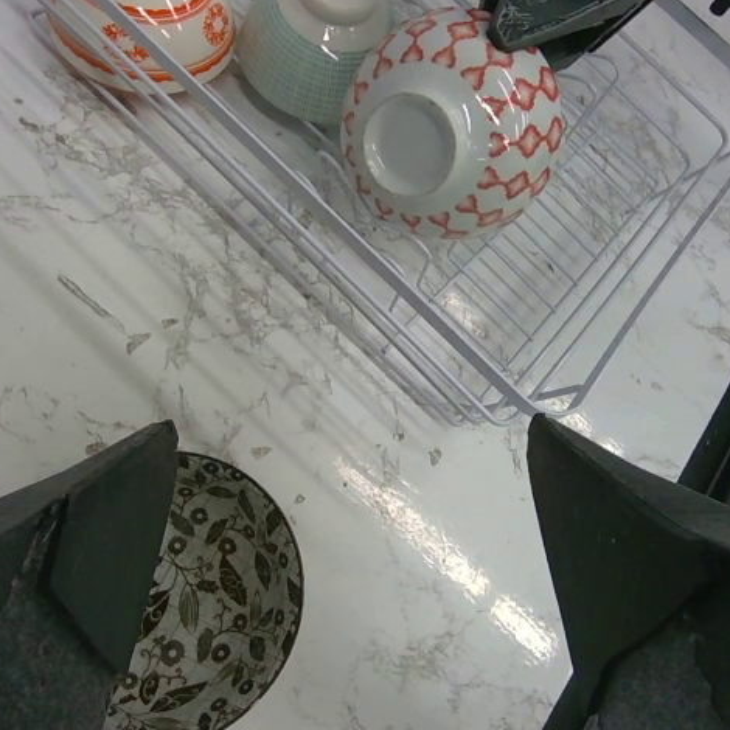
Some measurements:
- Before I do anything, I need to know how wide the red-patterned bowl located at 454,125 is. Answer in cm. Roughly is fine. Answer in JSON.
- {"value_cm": 12}
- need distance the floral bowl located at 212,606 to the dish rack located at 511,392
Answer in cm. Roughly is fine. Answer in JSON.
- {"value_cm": 18}
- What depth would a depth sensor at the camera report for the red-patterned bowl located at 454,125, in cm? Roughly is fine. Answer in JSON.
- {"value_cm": 29}
